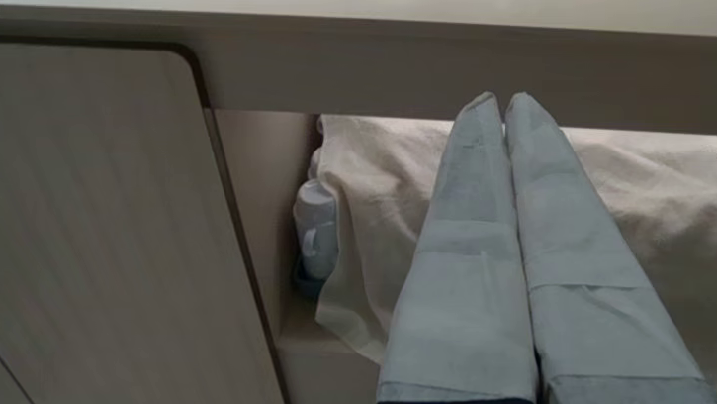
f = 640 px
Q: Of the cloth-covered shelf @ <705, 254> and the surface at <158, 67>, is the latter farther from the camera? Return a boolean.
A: False
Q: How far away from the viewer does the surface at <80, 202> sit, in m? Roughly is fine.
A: 0.74 metres.
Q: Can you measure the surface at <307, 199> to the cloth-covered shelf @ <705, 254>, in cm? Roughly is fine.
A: 51 centimetres.
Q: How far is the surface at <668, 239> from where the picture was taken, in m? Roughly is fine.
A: 0.77 metres.
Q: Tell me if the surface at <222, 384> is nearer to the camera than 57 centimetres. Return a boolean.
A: False
